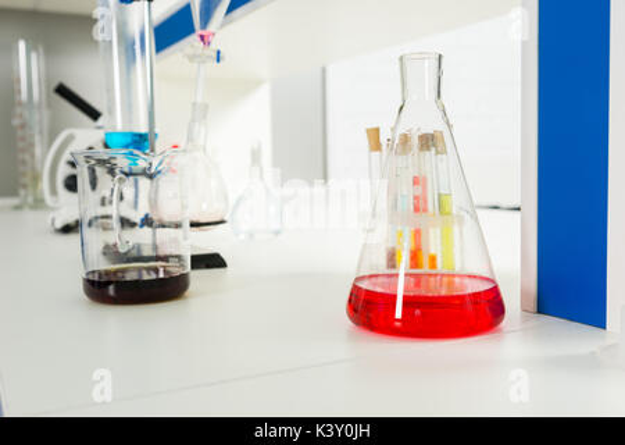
Query: From where this photo was taken, how far away is pixel (624, 118)?
Result: 61.0 cm
Query: How far is the red liquid in flask at (427, 305) from me, looking through this camera?
Result: 61.0 cm
Query: What is the distance between the camera and the erlenmeyer flask at (425, 228)?
Result: 64.9 cm
Query: Report the depth value at the dark purple liquid at (136, 284).
Result: 73.2 cm
